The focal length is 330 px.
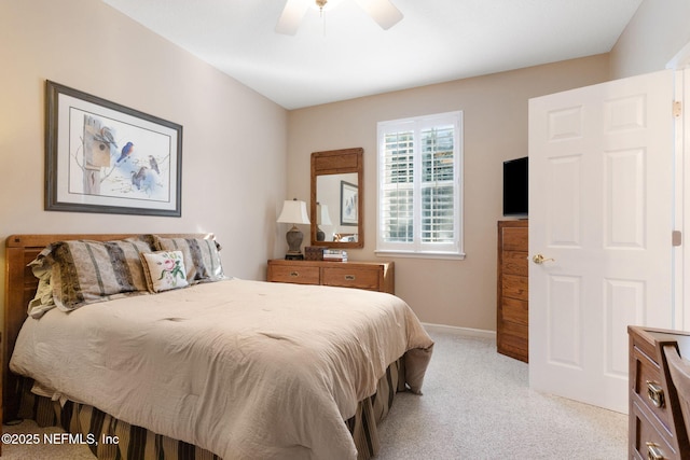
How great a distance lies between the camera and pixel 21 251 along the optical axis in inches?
75.7

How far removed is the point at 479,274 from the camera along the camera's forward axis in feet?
11.6

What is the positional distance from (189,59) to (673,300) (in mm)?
3987

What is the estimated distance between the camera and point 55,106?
212 cm

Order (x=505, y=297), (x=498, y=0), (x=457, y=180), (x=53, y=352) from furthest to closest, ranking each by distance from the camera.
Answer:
(x=457, y=180) → (x=505, y=297) → (x=498, y=0) → (x=53, y=352)

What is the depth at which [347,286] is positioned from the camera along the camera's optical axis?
12.1 feet

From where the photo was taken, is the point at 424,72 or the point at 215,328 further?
the point at 424,72

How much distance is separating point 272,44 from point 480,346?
11.1 ft

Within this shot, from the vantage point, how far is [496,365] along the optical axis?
2.78 m

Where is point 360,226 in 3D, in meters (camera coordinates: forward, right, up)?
(4.11, 0.19, 0.04)

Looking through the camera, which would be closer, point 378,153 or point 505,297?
point 505,297

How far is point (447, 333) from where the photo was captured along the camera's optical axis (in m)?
3.65

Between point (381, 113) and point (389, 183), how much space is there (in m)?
0.85

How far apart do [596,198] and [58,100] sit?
347 centimetres

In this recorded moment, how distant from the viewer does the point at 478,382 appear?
2.46m

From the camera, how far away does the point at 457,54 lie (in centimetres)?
310

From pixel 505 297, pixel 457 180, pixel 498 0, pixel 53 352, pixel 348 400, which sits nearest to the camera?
pixel 348 400

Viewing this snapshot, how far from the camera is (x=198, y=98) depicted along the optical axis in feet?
10.4

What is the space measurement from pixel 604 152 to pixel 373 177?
7.74ft

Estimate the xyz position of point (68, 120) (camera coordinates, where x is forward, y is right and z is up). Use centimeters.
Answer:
(219, -181, 72)

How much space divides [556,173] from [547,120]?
379 millimetres

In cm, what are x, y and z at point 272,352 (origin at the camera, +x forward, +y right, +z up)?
(123, -27, -45)

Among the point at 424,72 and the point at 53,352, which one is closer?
the point at 53,352
